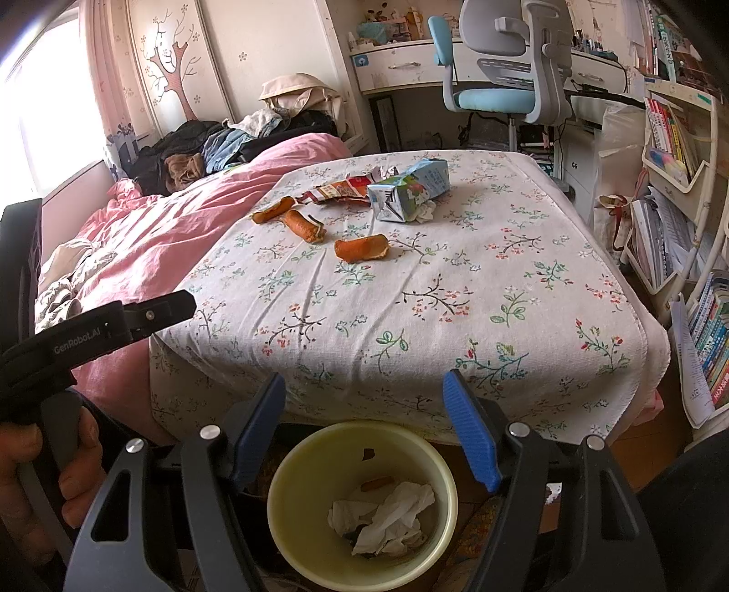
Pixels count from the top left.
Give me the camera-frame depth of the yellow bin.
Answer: 29.5 centimeters
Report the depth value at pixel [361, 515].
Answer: 39.0 centimeters
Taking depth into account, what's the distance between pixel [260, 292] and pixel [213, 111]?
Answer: 143.9 centimeters
